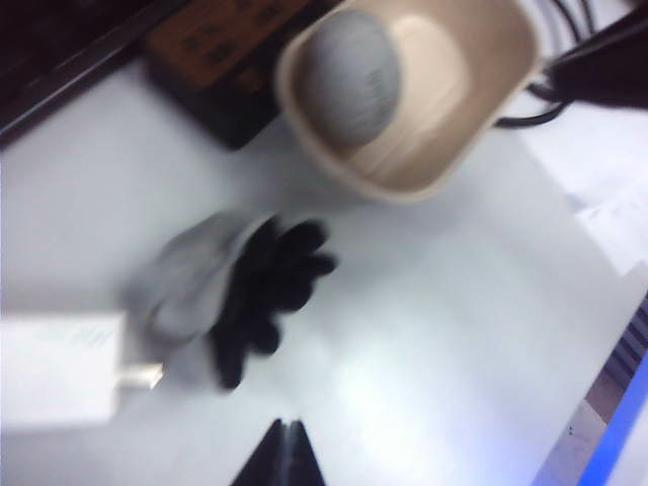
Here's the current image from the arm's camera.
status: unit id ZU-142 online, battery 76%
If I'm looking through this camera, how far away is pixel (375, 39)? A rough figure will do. About 24 cm
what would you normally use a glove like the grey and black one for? it's worn on the hand to protect it and help with grip while working.
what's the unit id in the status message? it's ZU-142
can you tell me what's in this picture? a blurry view of a white table with a grey and black glove, a beige container holding a grey rounded object, a white block with a metal plug, and a dark box with an orange-brown top.
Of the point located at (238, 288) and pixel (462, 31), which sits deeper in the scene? Pixel (462, 31)
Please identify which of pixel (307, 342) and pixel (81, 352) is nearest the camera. Pixel (81, 352)
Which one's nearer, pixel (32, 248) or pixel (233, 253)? Pixel (233, 253)
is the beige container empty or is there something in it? it has a grey, rounded object in it.
